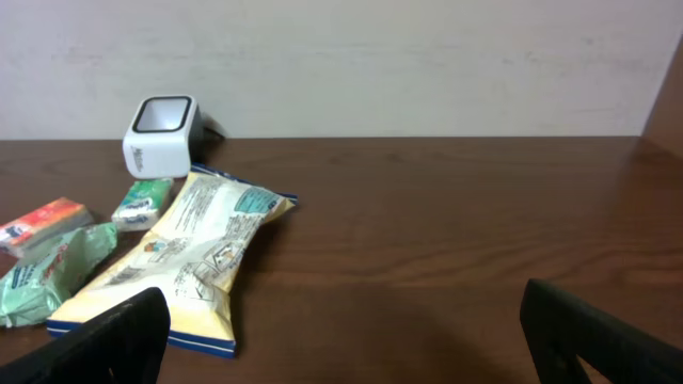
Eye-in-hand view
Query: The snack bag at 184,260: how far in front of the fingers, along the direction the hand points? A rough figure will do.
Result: For the fingertips to be even with the snack bag at 184,260, the arm must advance 16 cm.
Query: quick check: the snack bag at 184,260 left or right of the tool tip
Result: To bring the tool in line with the snack bag at 184,260, nudge it left.
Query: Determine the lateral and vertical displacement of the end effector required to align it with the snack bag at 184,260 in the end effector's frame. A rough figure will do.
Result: To center the snack bag at 184,260 on the tool axis, the gripper moves 13 cm to the left and 10 cm down.
